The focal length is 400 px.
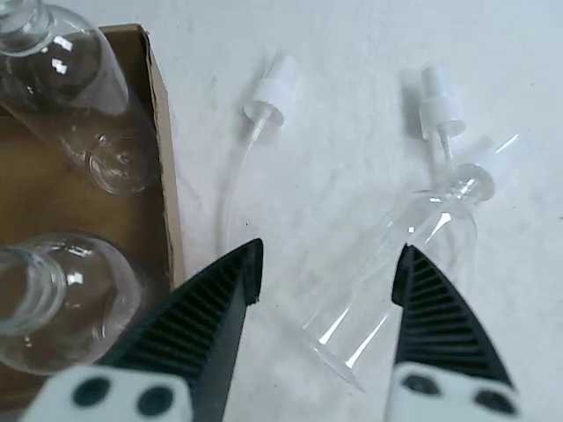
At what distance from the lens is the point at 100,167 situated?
0.207 meters

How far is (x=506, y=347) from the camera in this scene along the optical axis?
0.684ft

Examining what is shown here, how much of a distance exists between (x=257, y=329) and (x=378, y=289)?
2.68 inches

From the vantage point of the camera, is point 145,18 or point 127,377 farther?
point 145,18

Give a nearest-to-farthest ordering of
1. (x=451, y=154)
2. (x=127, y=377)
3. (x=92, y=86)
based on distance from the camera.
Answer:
(x=127, y=377), (x=92, y=86), (x=451, y=154)

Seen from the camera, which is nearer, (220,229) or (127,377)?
(127,377)

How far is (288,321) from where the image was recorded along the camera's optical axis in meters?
0.206

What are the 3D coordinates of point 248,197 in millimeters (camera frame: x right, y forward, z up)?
(-26, 229, 8)

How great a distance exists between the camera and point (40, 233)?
8.27 inches

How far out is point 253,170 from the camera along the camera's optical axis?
235 mm

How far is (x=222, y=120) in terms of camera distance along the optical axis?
0.805 feet

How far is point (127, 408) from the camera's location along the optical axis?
0.068 m

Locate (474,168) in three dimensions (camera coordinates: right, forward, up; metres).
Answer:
(0.105, 0.230, 0.025)

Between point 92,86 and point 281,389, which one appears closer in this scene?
point 92,86

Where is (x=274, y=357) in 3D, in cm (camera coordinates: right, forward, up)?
(-1.0, 20.0, -7.3)

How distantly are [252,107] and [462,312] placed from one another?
0.568 ft

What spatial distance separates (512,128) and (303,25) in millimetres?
156

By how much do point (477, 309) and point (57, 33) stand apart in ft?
0.734

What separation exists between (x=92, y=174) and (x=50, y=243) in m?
0.109

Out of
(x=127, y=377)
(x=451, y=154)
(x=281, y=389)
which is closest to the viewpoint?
(x=127, y=377)

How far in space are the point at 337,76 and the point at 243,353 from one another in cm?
18.1

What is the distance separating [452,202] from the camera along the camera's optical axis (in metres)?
0.232

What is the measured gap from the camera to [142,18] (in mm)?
269
